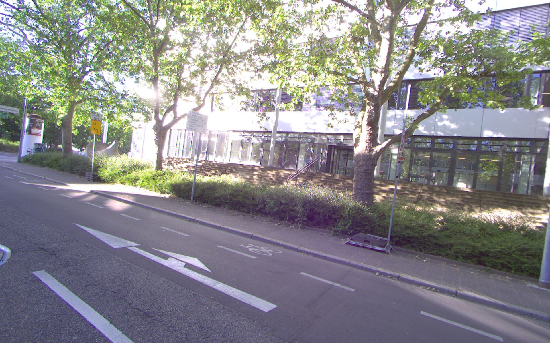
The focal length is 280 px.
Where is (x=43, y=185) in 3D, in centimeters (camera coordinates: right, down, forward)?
(-1008, 25, 1226)

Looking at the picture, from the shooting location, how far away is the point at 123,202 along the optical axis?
1059 cm

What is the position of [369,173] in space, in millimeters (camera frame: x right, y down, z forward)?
(2828, -173, 8557)

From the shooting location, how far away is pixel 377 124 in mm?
8700

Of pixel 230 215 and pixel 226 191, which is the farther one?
pixel 226 191

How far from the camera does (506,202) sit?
12.7 metres

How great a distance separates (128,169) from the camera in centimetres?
1473

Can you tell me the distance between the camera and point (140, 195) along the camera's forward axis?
12.1 meters

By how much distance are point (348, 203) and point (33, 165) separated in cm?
2319

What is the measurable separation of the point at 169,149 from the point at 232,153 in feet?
31.0

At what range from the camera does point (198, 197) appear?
11554 mm

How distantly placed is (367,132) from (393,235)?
10.0ft

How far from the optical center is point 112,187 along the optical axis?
13.6 meters

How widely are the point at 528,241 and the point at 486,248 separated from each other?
112 centimetres

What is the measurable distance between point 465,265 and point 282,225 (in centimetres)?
493

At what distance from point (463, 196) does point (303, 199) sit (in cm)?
929

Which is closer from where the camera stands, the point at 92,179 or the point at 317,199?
the point at 317,199

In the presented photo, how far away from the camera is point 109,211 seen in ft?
27.1

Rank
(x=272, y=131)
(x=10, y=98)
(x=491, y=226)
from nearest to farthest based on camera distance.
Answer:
(x=491, y=226) → (x=272, y=131) → (x=10, y=98)

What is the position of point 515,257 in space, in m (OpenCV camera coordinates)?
(5.39, 1.70, 6.35)

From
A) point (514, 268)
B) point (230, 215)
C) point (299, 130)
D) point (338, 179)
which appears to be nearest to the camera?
point (514, 268)

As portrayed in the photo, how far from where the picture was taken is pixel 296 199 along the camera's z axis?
9.32 m

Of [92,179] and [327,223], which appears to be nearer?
[327,223]
